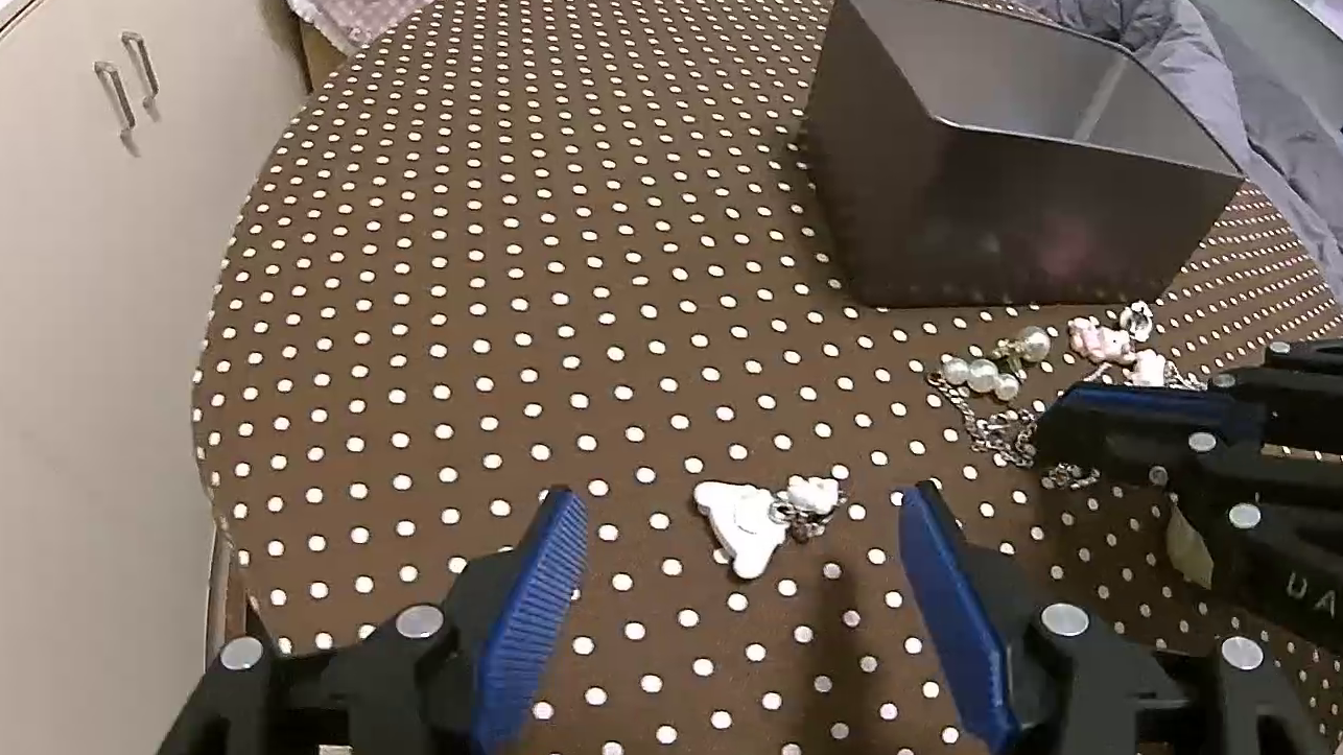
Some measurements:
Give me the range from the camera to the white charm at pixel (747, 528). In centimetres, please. 14.2 cm
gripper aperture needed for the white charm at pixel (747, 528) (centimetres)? 1.5 cm
